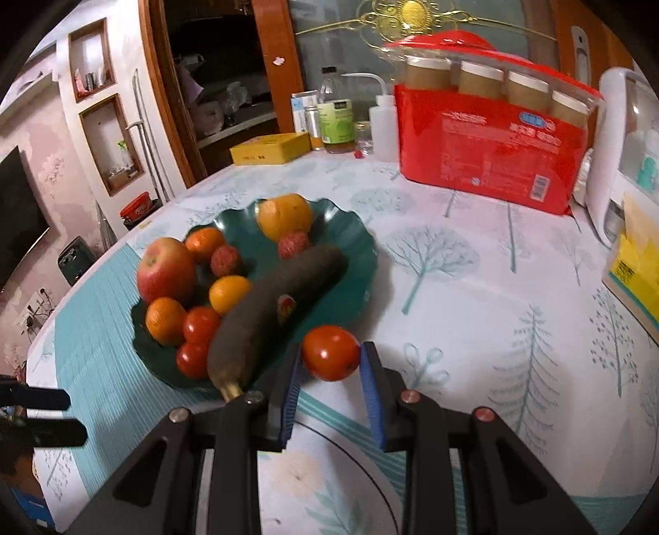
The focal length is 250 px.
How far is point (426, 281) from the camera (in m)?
0.205
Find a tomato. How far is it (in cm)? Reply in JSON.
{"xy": [331, 352], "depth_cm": 11.1}
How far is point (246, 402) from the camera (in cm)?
7.4
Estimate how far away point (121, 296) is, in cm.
25.5
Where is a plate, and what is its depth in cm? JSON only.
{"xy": [354, 263], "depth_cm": 20.9}
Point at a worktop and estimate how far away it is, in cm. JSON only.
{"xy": [473, 288], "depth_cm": 19.2}
